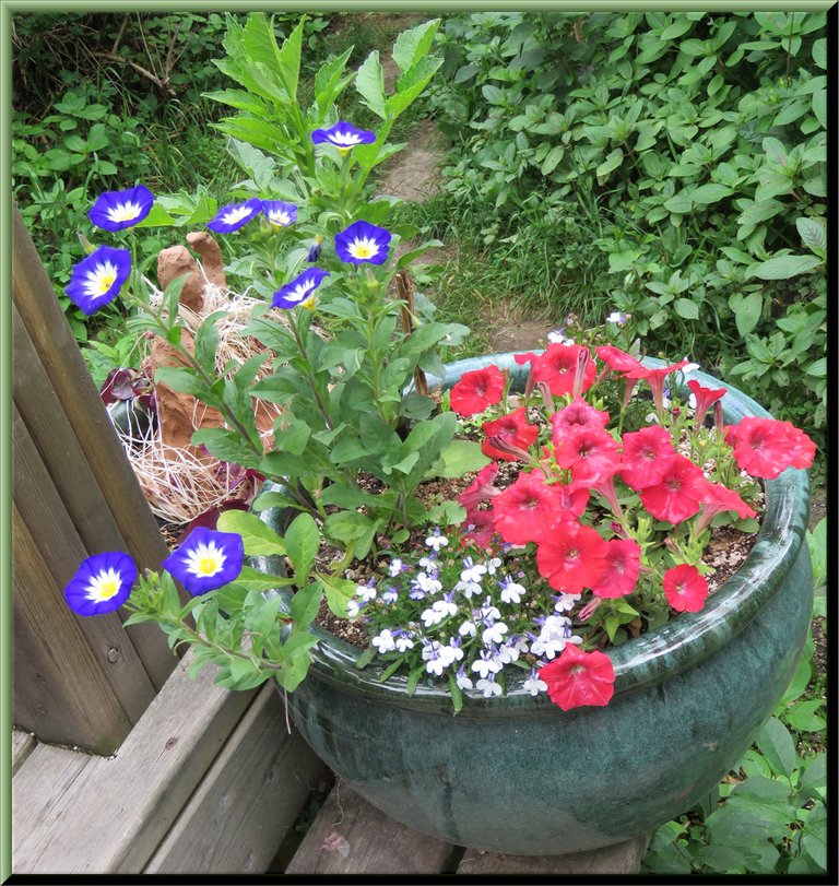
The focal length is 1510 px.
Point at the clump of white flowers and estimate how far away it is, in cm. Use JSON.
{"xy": [463, 617], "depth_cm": 112.4}
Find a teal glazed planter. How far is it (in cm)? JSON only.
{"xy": [578, 752], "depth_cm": 111.4}
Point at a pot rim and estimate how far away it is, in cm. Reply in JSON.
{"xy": [640, 649], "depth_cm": 110.0}
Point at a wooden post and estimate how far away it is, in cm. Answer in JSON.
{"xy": [69, 531], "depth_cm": 121.1}
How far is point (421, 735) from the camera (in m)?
1.14
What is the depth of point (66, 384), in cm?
119.1
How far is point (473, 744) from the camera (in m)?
1.13
